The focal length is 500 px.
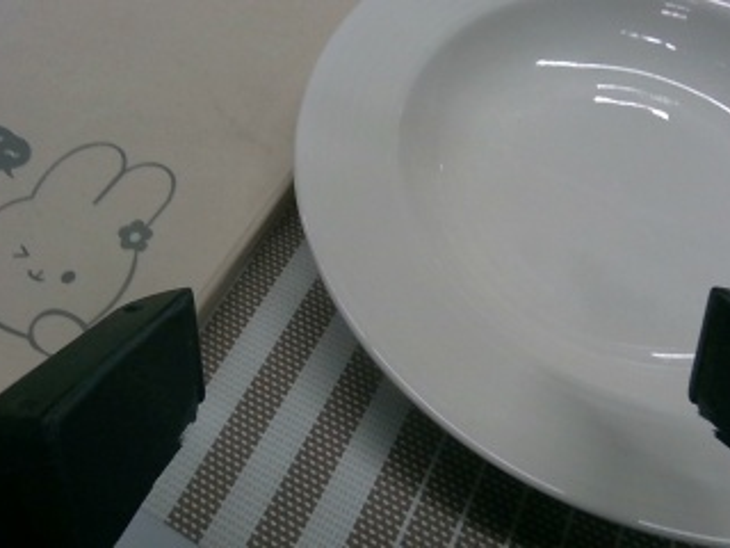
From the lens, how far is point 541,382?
118mm

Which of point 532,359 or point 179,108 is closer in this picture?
point 532,359

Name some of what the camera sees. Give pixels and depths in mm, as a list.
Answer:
- white plate (601, 229): 159 mm

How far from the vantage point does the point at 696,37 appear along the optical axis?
17.5cm

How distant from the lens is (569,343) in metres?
0.142

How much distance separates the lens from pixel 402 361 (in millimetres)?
117

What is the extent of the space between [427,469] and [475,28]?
0.148 meters

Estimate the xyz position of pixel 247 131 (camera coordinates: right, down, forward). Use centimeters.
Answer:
(-4.4, -5.4, 18.9)

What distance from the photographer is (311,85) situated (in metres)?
0.154

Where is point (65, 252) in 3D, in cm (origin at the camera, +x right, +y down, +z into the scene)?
(-9.9, -0.7, 17.0)

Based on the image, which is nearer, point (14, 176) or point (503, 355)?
point (503, 355)

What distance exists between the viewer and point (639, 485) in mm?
103

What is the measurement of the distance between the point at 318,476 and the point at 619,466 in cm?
7.7

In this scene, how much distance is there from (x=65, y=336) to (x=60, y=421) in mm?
117

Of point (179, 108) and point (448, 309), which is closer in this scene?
point (448, 309)

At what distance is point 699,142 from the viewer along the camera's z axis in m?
0.170

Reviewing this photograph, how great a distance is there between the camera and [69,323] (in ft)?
0.524

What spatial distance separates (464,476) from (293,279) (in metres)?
0.079
